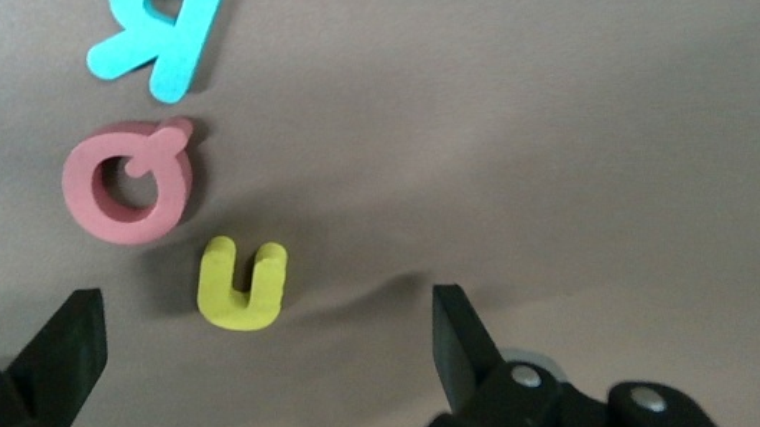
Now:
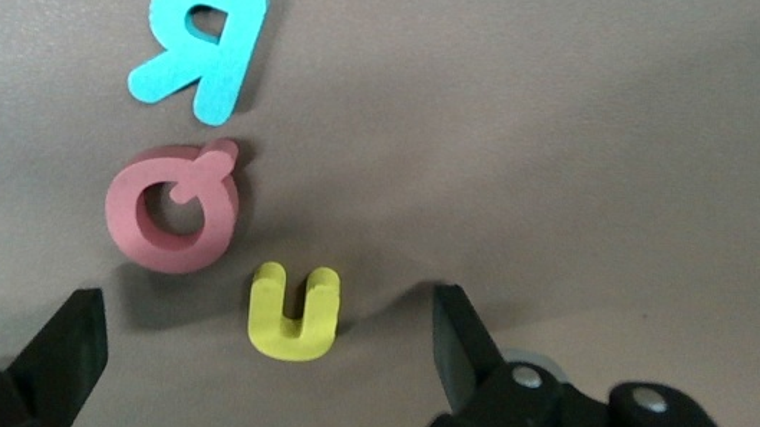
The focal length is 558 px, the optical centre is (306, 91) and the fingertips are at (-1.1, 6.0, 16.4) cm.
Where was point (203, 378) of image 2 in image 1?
[159, 353]
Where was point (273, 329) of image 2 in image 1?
[222, 300]
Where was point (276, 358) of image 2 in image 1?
[224, 328]
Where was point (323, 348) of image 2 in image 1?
[269, 318]
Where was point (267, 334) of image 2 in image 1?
[216, 304]
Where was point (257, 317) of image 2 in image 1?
[207, 288]
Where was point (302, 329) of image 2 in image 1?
[250, 301]
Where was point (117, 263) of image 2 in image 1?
[73, 235]
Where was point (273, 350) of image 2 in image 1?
[221, 319]
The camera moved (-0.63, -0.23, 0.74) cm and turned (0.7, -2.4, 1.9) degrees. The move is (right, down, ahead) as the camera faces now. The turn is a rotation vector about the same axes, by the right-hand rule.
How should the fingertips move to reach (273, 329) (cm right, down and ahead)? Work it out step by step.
Same point in image 1: (222, 300)
Lens distortion: small
Without the rotation = (222, 300) rotated by (-0.7, 2.4, -1.9) degrees = (252, 309)
Parallax in x = 252 - 273 = -21 px
Pixels from centre = 252 - 306 = -54 px
Depth = (focal length * move right - pixels from centre * move ahead) / parallax = (558 * (-0.63) - (-54) * 0.74) / (-21) = (-351.54 - (-39.96)) / (-21) = -311.58 / (-21) = 14.8 cm
Right of the camera = (x - centre x) * depth / focal length = (273 - 306) * 14.8 / 558 = -0.9 cm
Down from the camera = (y - centre y) * depth / focal length = (329 - 91) * 14.8 / 558 = 6.3 cm
Offset = (right, down, depth) - fingertips = (-0.9, 6.3, 14.8) - (-1.1, 6.0, 16.4) = (0.2, 0.3, -1.6) cm
Would the fingertips close on that exact spot? yes
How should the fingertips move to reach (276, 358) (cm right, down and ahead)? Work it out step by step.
Same point in image 1: (224, 328)
Lens distortion: small
Without the rotation = (224, 328) rotated by (-0.7, 2.4, -1.9) degrees = (255, 337)
Parallax in x = 255 - 276 = -21 px
Pixels from centre = 255 - 306 = -51 px
Depth = (focal length * move right - pixels from centre * move ahead) / parallax = (558 * (-0.63) - (-51) * 0.74) / (-21) = (-351.54 - (-37.74)) / (-21) = -313.8 / (-21) = 14.9 cm
Right of the camera = (x - centre x) * depth / focal length = (276 - 306) * 14.9 / 558 = -0.8 cm
Down from the camera = (y - centre y) * depth / focal length = (358 - 91) * 14.9 / 558 = 7.1 cm
Offset = (right, down, depth) - fingertips = (-0.8, 7.1, 14.9) - (-1.1, 6.0, 16.4) = (0.3, 1.1, -1.5) cm
Would the fingertips close on that exact spot? maybe
